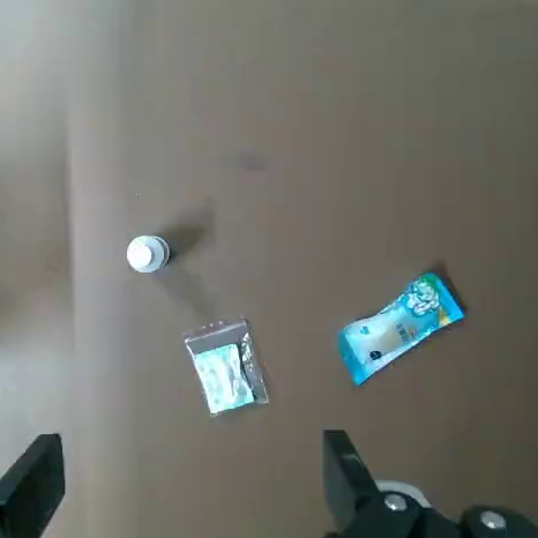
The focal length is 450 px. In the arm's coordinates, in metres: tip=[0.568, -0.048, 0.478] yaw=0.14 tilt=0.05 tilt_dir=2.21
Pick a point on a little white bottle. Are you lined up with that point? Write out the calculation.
Little white bottle: pixel (147, 255)
Where the gripper would land: (224, 294)
Offset right in the image ≈ -0.087 m
Offset up in the image ≈ 0.056 m
Image right, in the arm's axes = (cos(yaw), sin(yaw)) = (cos(0.14), sin(0.14)) = (0.990, 0.140)
Image up, in the arm's axes = (-sin(yaw), cos(yaw)) = (-0.140, 0.990)
Move = offset right × image right + offset up × image up = -0.087 × (0.990, 0.140) + 0.056 × (-0.140, 0.990) = (-0.094, 0.043) m
Target = tip + move = (0.568, -0.048) + (-0.094, 0.043) = (0.474, -0.005) m
Distance to move = √((-0.094)² + 0.043²) = 0.103 m
Lined up (within 0.02 m)? 0.103 ≥ 0.02, so no
